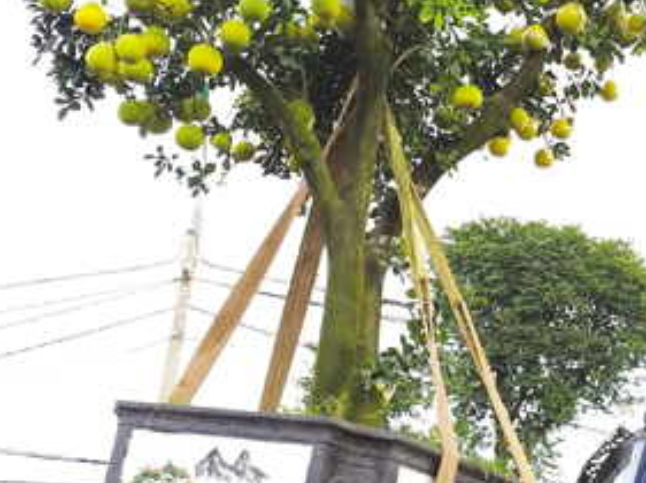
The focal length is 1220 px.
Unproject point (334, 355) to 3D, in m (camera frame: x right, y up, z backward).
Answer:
(0.05, -0.51, -5.54)

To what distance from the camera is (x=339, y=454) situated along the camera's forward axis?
4.92m

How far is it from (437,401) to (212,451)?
0.93 metres

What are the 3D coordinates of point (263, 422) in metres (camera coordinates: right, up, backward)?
(-0.24, -0.73, -4.99)

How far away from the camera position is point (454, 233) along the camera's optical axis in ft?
94.7

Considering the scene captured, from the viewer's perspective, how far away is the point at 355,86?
5958mm

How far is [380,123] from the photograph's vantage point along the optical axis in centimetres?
576

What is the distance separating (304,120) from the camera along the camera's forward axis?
5.59 meters

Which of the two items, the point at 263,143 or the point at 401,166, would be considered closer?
the point at 401,166

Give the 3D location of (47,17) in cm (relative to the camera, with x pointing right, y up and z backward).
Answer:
(-121, 99, -555)

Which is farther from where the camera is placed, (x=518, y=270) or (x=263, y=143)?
(x=518, y=270)

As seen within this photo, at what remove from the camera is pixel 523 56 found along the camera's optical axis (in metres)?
6.33

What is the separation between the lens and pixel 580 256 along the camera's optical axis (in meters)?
27.4

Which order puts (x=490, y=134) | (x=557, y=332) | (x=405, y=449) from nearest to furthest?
(x=405, y=449)
(x=490, y=134)
(x=557, y=332)

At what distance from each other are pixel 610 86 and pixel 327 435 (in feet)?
9.07

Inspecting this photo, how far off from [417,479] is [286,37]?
1.98m

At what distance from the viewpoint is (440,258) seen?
17.8 ft

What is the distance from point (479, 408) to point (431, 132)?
16.3 m

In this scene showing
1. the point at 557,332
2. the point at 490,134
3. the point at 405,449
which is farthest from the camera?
the point at 557,332

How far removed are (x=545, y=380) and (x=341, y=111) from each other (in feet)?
67.5

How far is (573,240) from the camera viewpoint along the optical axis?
2781 cm

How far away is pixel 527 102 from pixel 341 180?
4.06 ft
